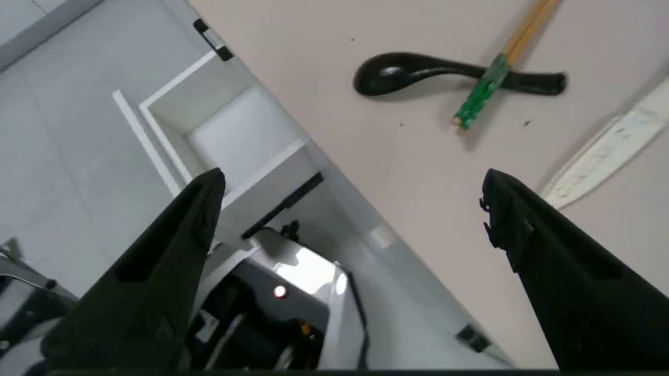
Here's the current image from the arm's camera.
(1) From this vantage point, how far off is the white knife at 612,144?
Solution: 240 millimeters
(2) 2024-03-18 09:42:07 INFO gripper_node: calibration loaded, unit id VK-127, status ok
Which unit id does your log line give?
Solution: VK-127
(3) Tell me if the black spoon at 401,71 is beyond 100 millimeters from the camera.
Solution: yep
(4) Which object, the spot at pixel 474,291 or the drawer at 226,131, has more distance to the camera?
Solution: the drawer at 226,131
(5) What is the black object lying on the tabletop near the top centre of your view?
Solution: It is a black spoon.
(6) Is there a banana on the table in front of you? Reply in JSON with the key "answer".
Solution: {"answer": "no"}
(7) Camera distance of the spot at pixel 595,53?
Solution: 274 millimeters
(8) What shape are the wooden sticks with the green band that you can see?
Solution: Long, thin and straight
